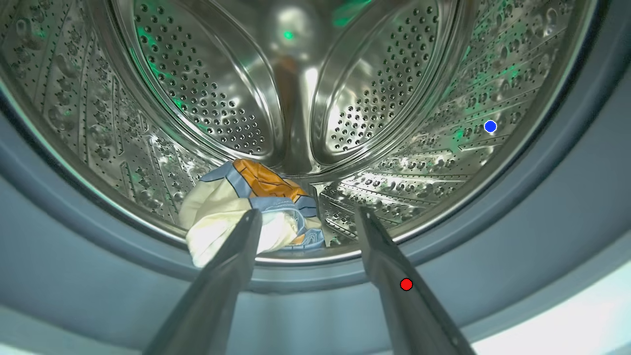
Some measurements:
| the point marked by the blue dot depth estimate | 278 mm |
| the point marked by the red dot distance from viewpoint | 69 mm |
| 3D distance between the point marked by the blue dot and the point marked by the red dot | 288 mm |
